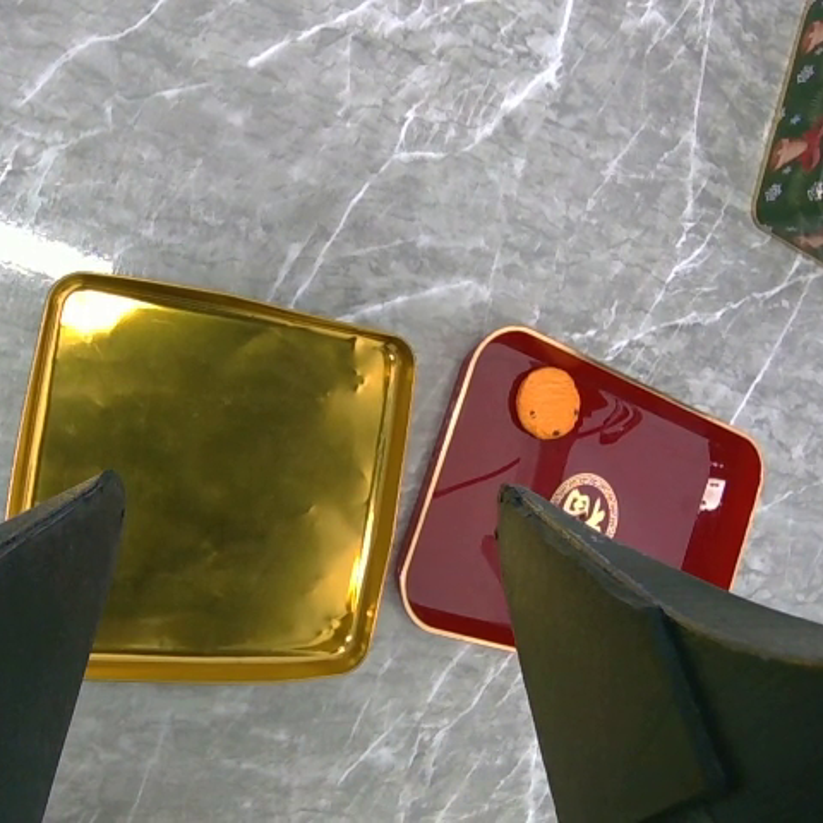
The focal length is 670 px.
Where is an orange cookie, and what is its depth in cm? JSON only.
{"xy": [547, 403], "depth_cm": 37.8}
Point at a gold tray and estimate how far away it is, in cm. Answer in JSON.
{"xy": [251, 420], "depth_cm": 32.3}
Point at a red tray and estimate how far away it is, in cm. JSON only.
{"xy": [657, 475], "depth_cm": 42.2}
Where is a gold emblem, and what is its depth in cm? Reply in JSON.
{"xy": [585, 496], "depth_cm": 40.1}
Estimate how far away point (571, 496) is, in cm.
39.8
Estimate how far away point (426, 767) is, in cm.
37.7
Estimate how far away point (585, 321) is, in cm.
39.6
